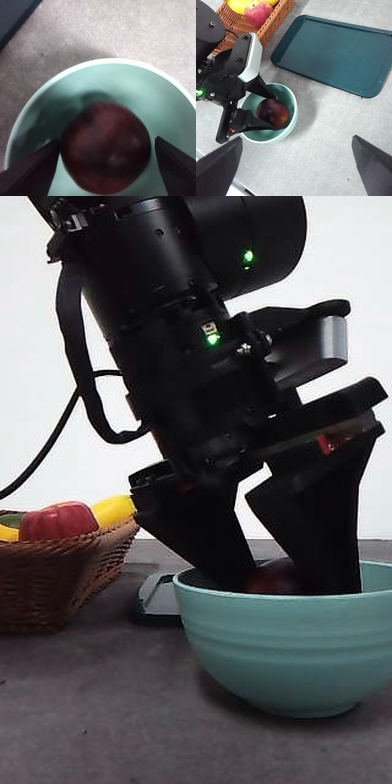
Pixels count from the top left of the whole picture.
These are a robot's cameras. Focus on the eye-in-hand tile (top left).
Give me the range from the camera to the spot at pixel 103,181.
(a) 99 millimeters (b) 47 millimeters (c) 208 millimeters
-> a
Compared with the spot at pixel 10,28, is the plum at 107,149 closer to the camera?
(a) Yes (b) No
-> a
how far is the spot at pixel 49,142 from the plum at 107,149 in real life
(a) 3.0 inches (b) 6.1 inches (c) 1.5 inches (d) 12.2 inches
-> c
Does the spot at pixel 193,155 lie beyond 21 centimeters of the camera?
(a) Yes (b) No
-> b
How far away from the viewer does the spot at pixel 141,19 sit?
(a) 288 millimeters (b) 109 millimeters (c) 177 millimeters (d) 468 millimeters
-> c
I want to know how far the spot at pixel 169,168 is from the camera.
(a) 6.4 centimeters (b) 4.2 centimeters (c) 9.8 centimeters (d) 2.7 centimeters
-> c
